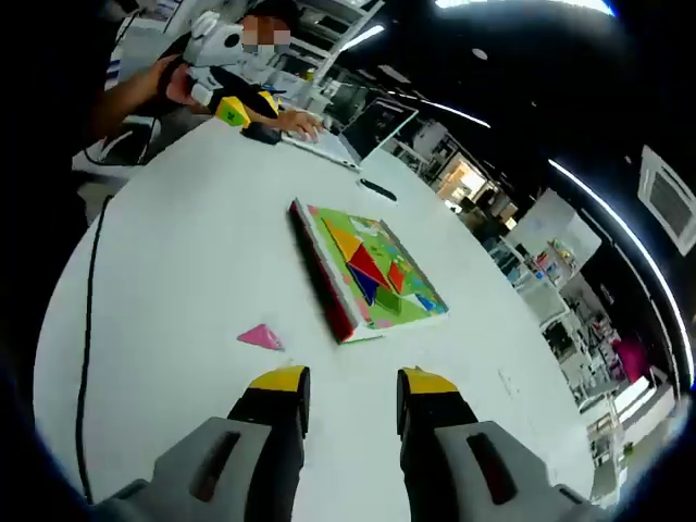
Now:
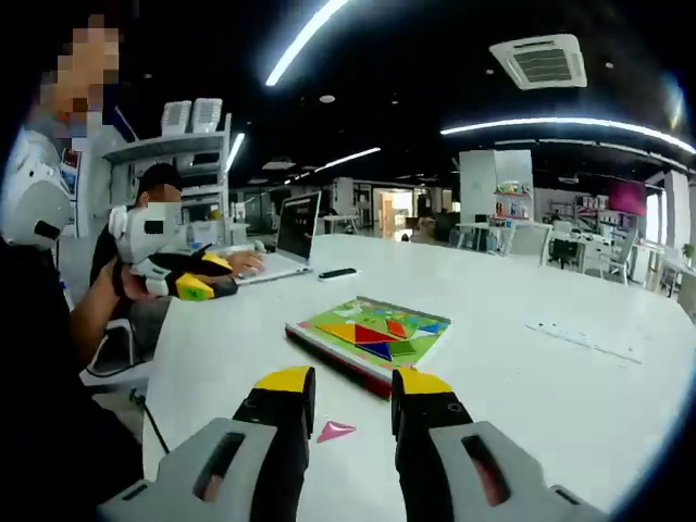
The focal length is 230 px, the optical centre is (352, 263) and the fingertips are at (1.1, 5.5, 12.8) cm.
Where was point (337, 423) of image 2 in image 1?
[270, 331]
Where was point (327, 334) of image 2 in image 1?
[328, 232]
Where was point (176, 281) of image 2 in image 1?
[222, 98]
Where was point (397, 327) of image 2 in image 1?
[397, 278]
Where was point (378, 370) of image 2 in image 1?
[352, 306]
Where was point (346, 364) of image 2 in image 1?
[324, 277]
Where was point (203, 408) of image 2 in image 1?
[166, 234]
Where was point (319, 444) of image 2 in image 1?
[238, 342]
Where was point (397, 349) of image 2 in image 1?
[383, 298]
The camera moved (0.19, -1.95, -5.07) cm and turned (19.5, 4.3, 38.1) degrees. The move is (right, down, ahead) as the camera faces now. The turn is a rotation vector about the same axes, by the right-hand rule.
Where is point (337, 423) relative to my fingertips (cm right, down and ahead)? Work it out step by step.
Same point in image 1: (270, 331)
Lens distortion: too large to triangulate
Depth ≈ 19.3 cm
Right of the camera ≈ -1.6 cm
Down from the camera ≈ 16.3 cm
Offset = (right, down, depth) - fingertips = (-1.6, 16.3, 19.3) - (1.1, 5.5, 12.8) = (-2.7, 10.8, 6.5) cm
Would closing now pinch that exact spot? no
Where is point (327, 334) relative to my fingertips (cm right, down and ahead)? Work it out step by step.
Same point in image 1: (328, 232)
Lens distortion: small
Corrected for the turn = (328, 232) rotated by (-19.5, -4.3, -38.1) degrees = (322, 334)
Parallax in x = 322 - 327 = -5 px, too small to triangulate
Depth ≈ 33.2 cm
Right of the camera ≈ -3.7 cm
Down from the camera ≈ 10.6 cm
Offset = (right, down, depth) - fingertips = (-3.7, 10.6, 33.2) - (1.1, 5.5, 12.8) = (-4.8, 5.1, 20.4) cm
Would closing now pinch that exact spot? no
